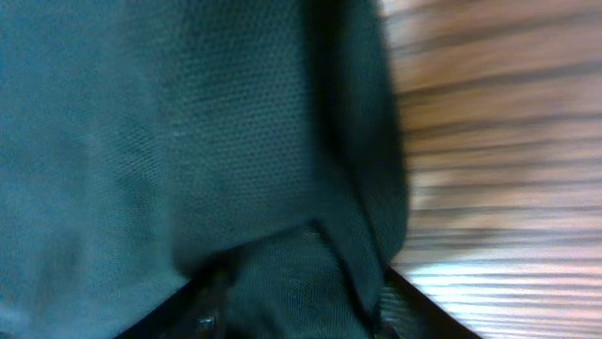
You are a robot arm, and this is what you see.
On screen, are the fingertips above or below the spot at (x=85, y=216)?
below
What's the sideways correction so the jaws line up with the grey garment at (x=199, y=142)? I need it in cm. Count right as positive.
-2.3
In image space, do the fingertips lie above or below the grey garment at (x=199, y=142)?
below
